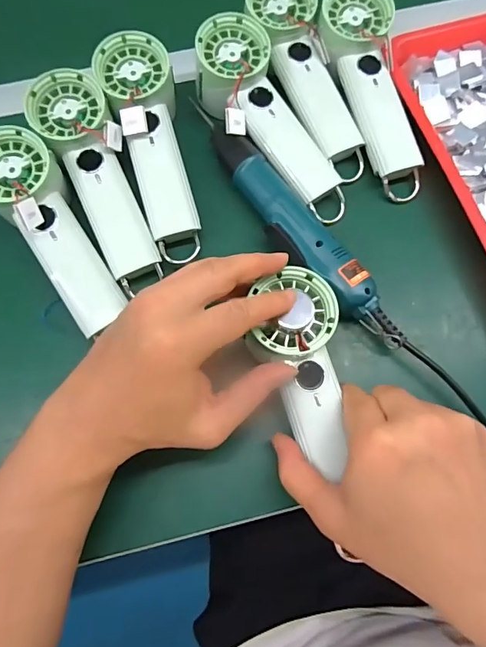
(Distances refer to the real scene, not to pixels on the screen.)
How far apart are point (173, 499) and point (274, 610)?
20.2cm

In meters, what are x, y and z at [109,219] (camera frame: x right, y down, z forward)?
(-0.109, -0.086, 0.350)

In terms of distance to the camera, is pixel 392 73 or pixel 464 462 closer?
pixel 464 462

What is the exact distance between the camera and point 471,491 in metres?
0.229

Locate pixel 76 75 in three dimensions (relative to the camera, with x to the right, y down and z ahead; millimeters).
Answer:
(-137, -205, 346)

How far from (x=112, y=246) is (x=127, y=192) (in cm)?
4.7

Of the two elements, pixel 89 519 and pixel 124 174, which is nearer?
pixel 89 519

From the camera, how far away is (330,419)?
0.297 meters

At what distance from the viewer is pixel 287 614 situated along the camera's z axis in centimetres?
43.6

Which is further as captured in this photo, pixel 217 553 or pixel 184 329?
pixel 217 553

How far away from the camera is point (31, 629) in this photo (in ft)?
0.868

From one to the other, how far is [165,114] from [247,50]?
0.302 ft

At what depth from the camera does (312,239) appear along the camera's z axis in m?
0.340

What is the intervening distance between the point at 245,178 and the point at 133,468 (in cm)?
24.5

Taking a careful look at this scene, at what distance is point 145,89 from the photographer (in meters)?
0.357

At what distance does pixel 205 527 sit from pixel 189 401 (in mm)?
141

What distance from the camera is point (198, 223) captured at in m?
0.357

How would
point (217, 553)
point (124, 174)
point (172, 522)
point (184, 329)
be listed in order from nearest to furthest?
point (184, 329) → point (172, 522) → point (124, 174) → point (217, 553)

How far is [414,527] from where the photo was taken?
231 millimetres

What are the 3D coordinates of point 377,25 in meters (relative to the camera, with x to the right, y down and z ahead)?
(0.119, -0.266, 0.380)

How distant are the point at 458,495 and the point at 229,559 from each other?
32.2cm

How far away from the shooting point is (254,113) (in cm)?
36.8

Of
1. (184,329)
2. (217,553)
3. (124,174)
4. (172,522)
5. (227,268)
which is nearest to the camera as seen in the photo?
(184,329)
